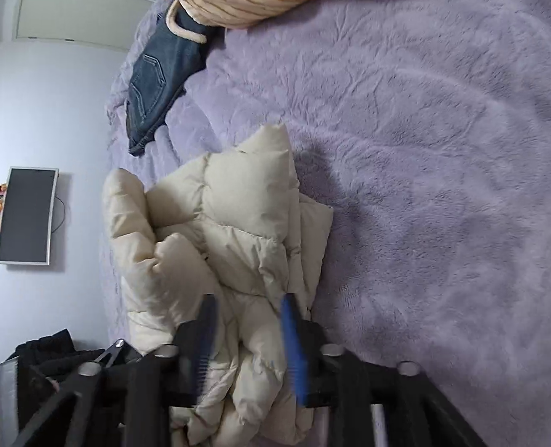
- I want to know how far the spot at x=28, y=193 is from the camera. (in meters)
= 1.23
- Where along the depth axis is the spot at x=307, y=339, counting from the camera (meters)?
= 0.09
- How far does the wall-mounted screen at x=27, y=215 lie from the point of view of this shot (meters)?
= 1.21
- Compute the depth of the spot at x=45, y=201 in camera coordinates. (in meters)
= 1.33
- What depth does the camera see the spot at x=162, y=124 at (meters)?
= 0.45
- Which one is deeper in the image, the spot at x=55, y=213 or the spot at x=107, y=46?
= spot at x=107, y=46
- Distance, the wall-mounted screen at x=27, y=215 to the spot at x=28, y=193 (meters)?
= 0.17
- Where along the depth axis is the spot at x=326, y=50, counting from the camera (meters)?
= 0.18
